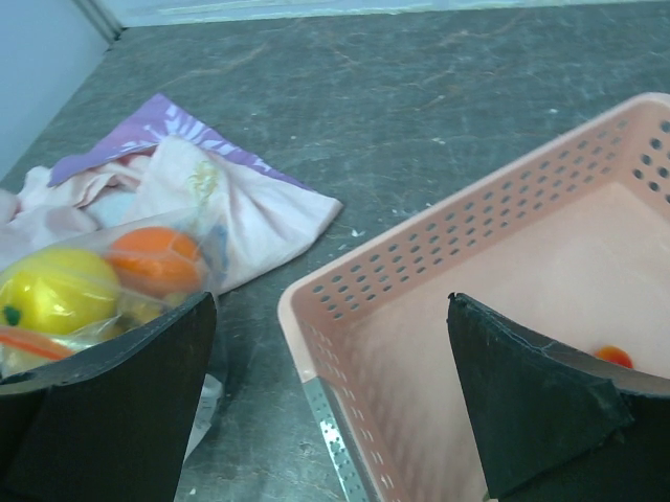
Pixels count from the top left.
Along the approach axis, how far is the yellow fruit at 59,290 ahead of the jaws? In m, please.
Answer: 0.076
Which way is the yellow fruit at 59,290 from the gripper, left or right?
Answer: left
